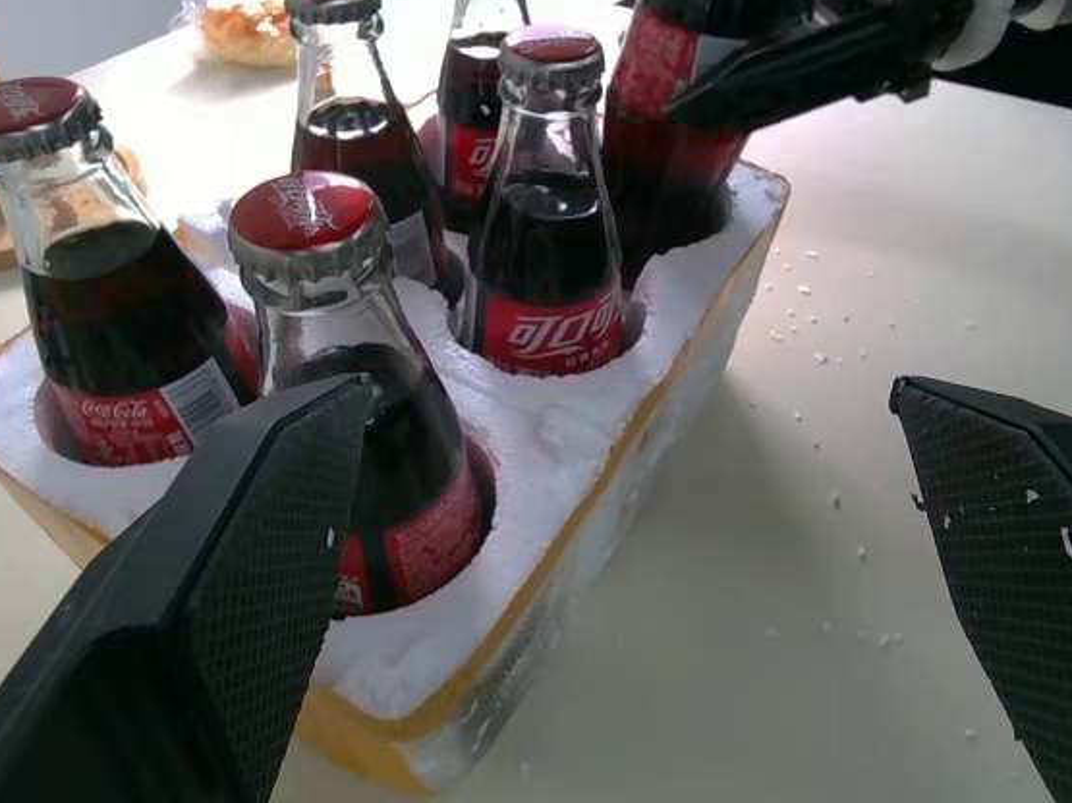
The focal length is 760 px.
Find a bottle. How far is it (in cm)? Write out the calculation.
Location: (145, 354)
Edges: (46, 77), (175, 453)
Span in pixels = √((175 - 46)² + (453 - 77)²) = 398 px
True span ≈ 9.8 cm
Distance from the camera = focal length × true span / span in pixels = 760 × 9.8 / 398 = 18.7 cm
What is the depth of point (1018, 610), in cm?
7.6
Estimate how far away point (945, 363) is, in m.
0.37
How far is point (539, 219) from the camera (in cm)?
21.2
